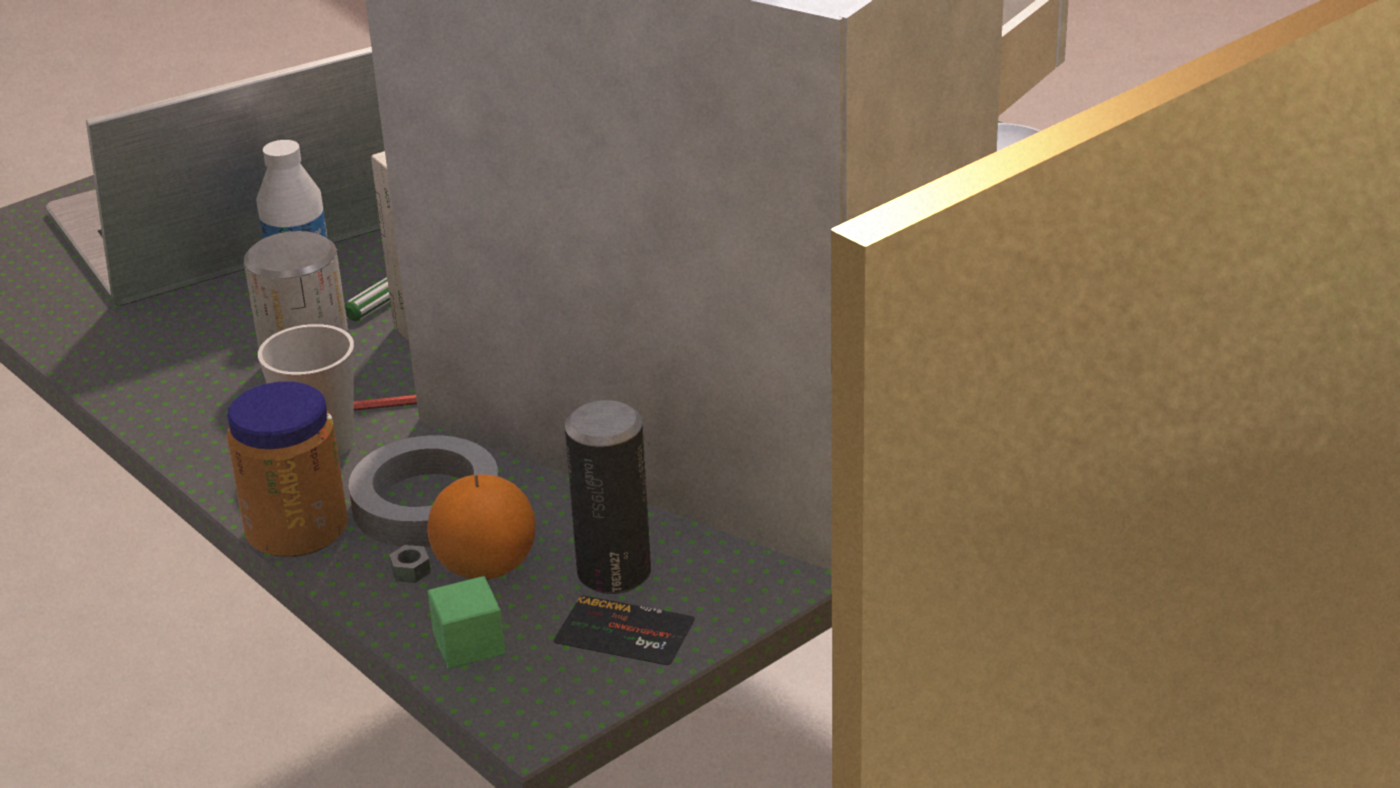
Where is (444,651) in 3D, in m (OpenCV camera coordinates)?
(-0.172, 0.174, 1.435)

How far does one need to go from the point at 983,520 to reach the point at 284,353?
31.65 inches

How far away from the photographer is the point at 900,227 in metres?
0.871

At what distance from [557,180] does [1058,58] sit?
1.322 ft

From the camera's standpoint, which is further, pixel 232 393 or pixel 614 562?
pixel 232 393

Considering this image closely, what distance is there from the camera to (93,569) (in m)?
2.827

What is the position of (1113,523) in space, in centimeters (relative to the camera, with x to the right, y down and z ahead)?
(21.0, 6.6, 108.0)

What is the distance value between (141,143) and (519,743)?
2.225 ft

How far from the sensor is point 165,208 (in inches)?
71.71

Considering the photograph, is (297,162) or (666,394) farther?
(297,162)

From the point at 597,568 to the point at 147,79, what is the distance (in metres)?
2.949

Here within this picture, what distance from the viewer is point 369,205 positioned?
194.2 centimetres

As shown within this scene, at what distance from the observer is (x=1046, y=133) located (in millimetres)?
939

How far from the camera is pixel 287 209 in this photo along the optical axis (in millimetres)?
1783

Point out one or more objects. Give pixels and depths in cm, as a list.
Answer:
- laptop (215, 172): 182.4 cm

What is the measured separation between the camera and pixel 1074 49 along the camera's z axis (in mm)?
4121

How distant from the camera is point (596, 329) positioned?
5.022 ft

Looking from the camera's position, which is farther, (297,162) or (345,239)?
(345,239)
